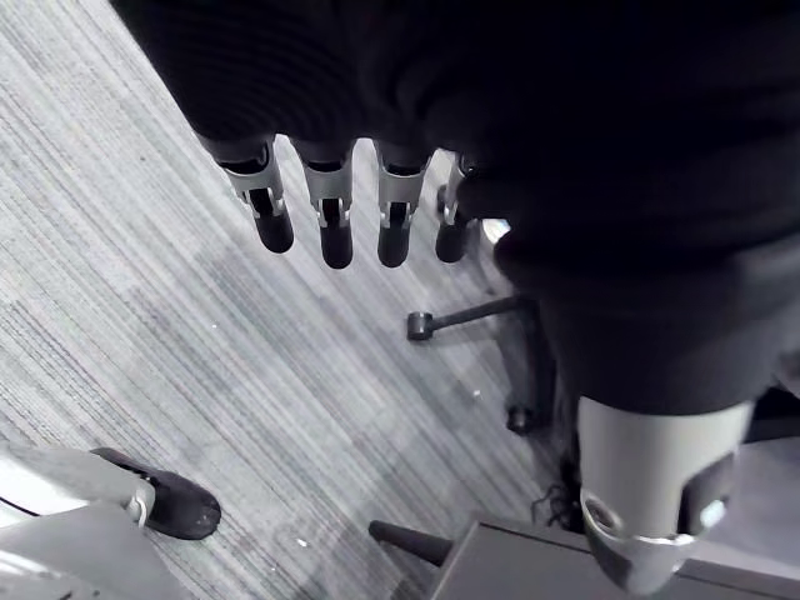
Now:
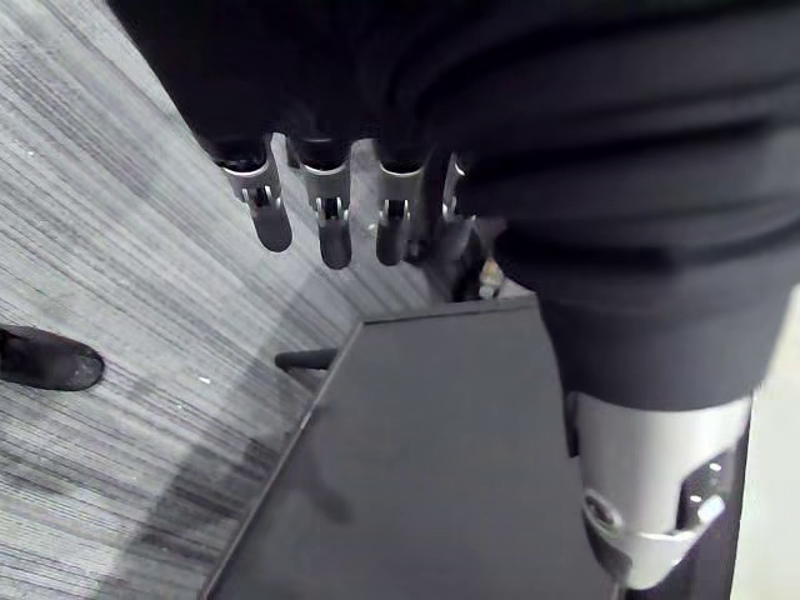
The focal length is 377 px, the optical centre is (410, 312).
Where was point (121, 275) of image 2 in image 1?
[255, 429]
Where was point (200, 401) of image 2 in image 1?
[292, 566]
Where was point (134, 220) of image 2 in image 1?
[277, 379]
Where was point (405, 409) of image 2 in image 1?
out of view
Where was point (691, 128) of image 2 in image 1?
on the gripper
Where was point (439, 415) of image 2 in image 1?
out of view
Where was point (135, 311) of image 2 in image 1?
[258, 464]
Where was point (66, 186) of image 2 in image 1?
[235, 350]
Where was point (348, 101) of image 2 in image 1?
on the gripper
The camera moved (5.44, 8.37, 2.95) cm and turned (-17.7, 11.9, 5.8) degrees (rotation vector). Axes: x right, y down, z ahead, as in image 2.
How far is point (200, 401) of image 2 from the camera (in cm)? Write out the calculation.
In image 1: (292, 566)
Lens distortion: small
Corrected for the turn = (292, 566) rotated by (17.7, -11.9, -5.8) degrees = (244, 447)
Parallax in y = 447 - 401 = 46 px
Pixels from centre = 447 - 312 = 135 px
Depth = (focal length * move down - pixels from centre * move ahead) / parallax = (377 * 8.37 - 135 * 2.95) / 46 = (3155.49 - 398.25) / 46 = 2757.24 / 46 = 59.9 cm
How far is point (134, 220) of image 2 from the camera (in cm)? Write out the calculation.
In image 1: (277, 379)
Lens distortion: small
Corrected for the turn = (277, 379) rotated by (17.7, -11.9, -5.8) degrees = (185, 281)
Parallax in y = 281 - 220 = 61 px
Pixels from centre = 281 - 312 = -31 px
Depth = (focal length * move down - pixels from centre * move ahead) / parallax = (377 * 8.37 - (-31) * 2.95) / 61 = (3155.49 - (-91.45)) / 61 = 3246.94 / 61 = 53.2 cm
